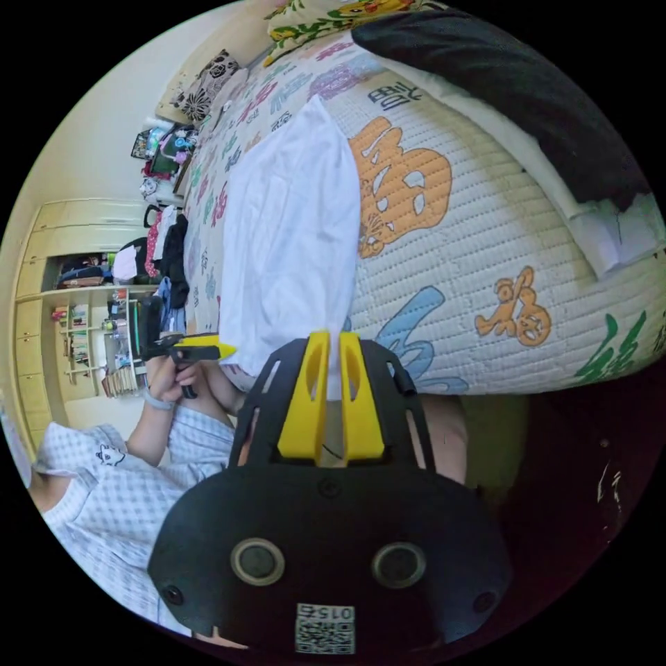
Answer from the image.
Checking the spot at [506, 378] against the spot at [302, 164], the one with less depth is the spot at [506, 378].
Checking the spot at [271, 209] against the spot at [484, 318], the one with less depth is the spot at [484, 318].
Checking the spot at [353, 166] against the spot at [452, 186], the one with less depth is the spot at [452, 186].
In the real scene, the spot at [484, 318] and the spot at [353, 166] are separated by 16.8 cm, point to point.
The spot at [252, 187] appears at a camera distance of 22.6 cm.
